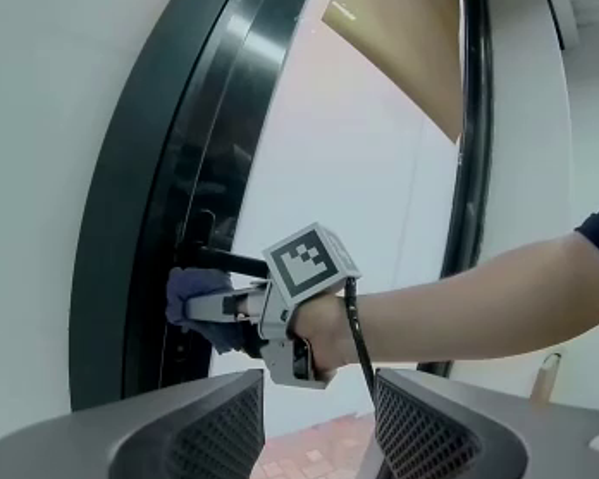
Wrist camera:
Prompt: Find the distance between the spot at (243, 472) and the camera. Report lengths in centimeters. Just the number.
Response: 7.2

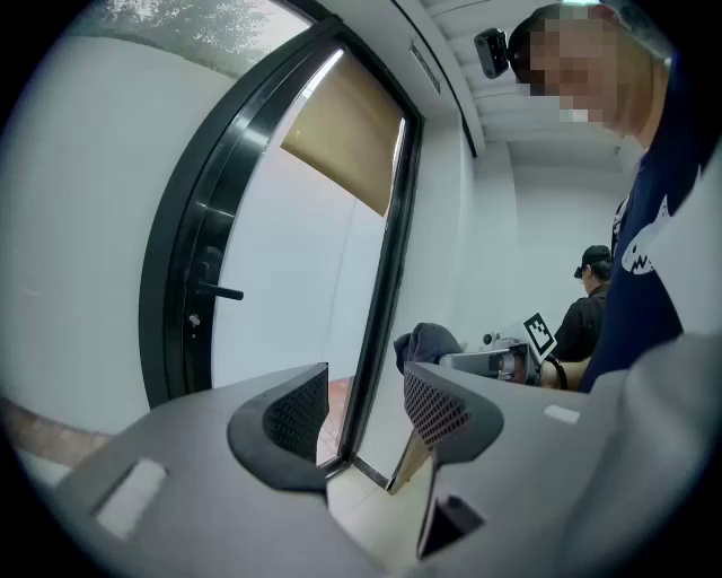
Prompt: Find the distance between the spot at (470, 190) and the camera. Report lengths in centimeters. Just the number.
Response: 91.4

